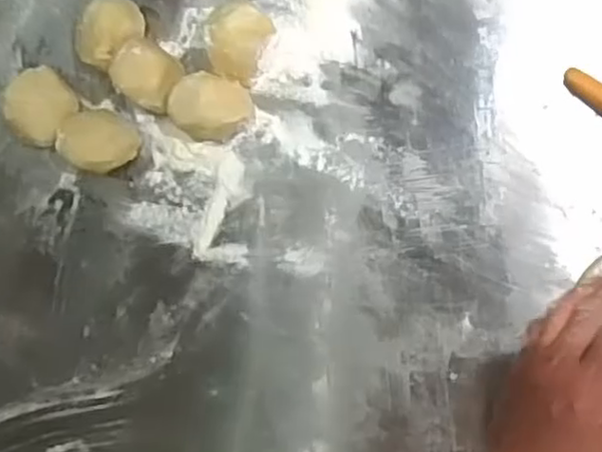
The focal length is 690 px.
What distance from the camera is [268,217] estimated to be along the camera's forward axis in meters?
0.585

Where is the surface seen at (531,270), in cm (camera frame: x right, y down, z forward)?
(17.6, 3.5, 51.3)

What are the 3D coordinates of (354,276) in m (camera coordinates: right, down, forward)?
(0.045, 0.039, 0.560)

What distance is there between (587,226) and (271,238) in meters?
0.252

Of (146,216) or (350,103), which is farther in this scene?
(146,216)

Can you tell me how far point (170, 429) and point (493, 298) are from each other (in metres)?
0.288

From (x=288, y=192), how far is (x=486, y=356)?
0.204m

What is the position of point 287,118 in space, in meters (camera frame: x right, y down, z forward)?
(-0.009, -0.089, 0.580)

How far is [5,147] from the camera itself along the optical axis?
0.671 meters

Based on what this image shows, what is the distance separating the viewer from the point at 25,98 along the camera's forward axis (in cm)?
62.0

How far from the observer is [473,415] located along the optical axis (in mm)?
534

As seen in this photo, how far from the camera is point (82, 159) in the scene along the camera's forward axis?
1.939ft

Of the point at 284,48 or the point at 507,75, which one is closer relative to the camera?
the point at 507,75

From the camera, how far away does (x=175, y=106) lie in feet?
1.848

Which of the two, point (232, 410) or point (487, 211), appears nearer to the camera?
point (487, 211)

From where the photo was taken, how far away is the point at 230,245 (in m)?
0.602

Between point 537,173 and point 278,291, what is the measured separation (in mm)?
228

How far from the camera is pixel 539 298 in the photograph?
1.672ft

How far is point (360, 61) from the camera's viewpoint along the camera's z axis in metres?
0.555

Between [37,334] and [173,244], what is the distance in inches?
5.55

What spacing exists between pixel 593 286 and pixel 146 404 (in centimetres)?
38.0
